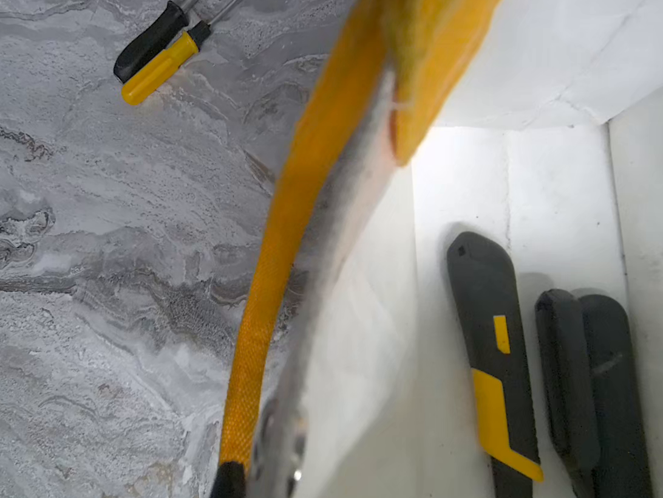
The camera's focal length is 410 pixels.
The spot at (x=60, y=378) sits 28 cm from the camera.
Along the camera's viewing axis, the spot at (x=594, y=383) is 26 cm out.
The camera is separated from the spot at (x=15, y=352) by 29 cm.
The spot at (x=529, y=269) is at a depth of 28 cm.
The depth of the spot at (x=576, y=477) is 25 cm.
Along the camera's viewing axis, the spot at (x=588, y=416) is 25 cm out.
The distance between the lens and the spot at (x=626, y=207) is 28 cm.
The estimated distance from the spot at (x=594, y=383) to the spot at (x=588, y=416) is 2 cm.
